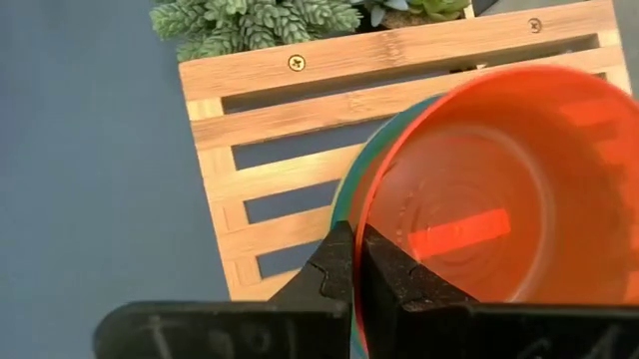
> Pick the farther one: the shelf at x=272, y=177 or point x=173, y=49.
Point x=173, y=49
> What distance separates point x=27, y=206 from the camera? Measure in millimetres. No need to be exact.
262 millimetres
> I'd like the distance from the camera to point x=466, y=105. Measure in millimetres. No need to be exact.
129 millimetres
